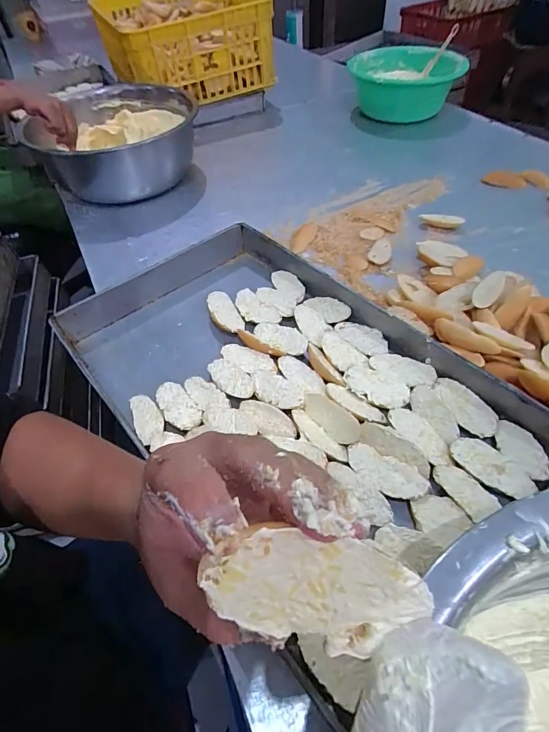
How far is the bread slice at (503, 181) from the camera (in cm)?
84.7
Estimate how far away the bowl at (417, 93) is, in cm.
109.5
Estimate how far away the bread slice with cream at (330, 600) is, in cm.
13.7
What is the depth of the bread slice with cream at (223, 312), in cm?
61.7
